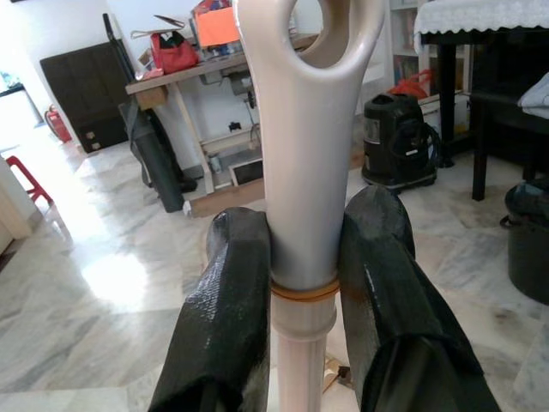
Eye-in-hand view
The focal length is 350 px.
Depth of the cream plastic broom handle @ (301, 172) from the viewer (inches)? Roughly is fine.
Around 3 in

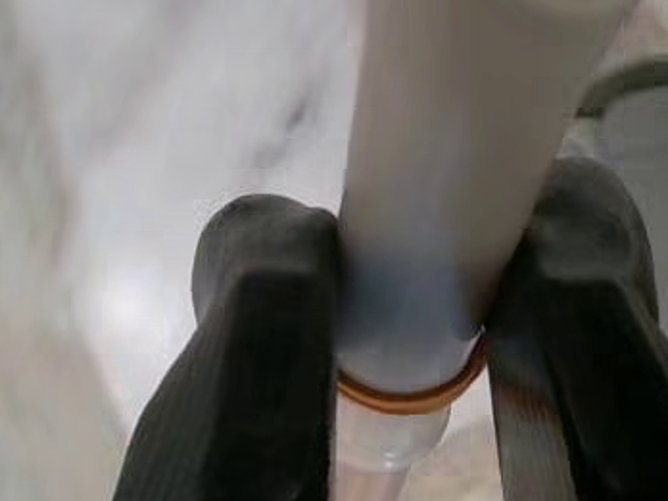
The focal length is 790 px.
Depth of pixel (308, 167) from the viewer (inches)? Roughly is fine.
Around 25 in

